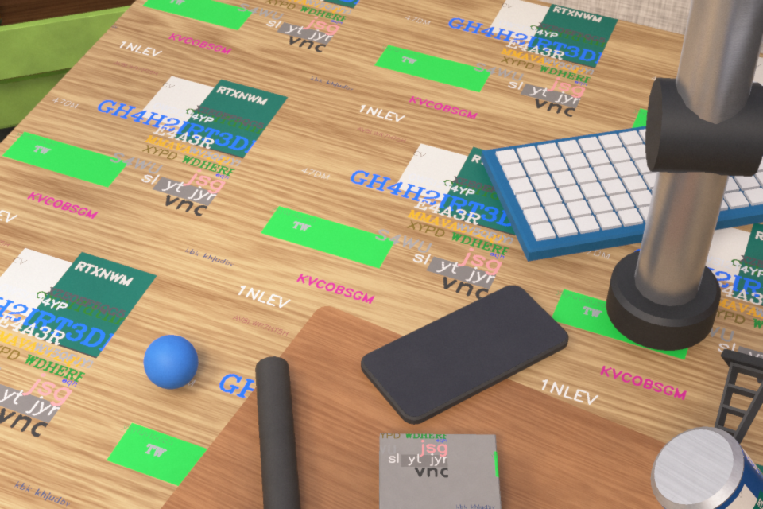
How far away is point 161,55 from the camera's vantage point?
1274 mm

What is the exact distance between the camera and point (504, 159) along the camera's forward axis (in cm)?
114.8

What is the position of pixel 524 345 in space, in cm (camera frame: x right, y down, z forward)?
(10.9, 6.9, 100.8)

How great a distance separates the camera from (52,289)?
41.42 inches

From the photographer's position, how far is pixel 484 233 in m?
1.107

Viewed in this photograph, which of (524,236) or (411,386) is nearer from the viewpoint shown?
(411,386)

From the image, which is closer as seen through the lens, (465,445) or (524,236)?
(465,445)

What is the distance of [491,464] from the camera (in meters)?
0.904

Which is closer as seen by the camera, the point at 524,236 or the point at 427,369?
the point at 427,369

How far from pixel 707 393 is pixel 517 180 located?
0.826 feet

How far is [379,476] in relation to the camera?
91.2 cm

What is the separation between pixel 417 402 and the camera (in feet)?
3.171

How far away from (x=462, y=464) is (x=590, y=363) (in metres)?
0.158

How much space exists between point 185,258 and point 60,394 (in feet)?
0.532

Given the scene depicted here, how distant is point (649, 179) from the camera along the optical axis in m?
1.133

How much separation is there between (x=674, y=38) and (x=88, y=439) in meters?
0.703

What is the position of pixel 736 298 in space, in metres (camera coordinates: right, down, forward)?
(0.282, 0.035, 1.059)
